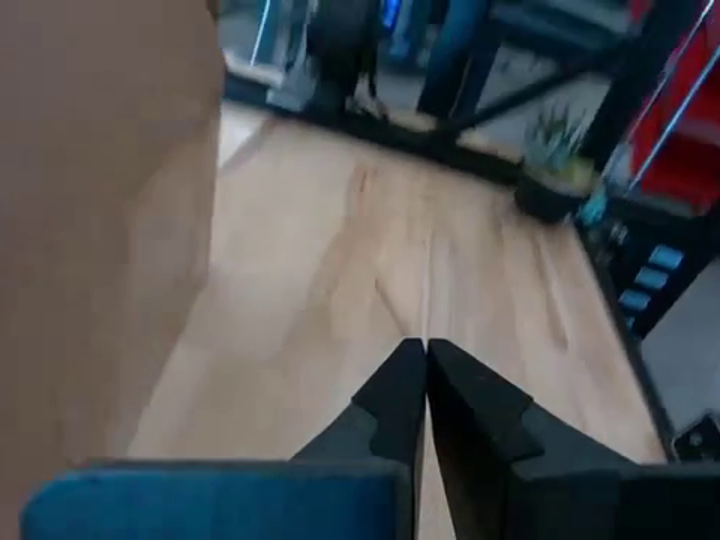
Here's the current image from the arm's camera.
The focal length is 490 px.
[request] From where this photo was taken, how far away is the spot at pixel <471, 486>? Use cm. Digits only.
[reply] 7
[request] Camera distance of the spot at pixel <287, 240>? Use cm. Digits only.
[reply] 45
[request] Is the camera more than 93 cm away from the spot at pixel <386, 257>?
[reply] No
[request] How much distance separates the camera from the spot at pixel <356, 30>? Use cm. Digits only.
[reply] 60
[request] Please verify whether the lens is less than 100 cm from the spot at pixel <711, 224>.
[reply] Yes
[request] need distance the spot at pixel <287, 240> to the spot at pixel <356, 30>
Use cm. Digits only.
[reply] 31
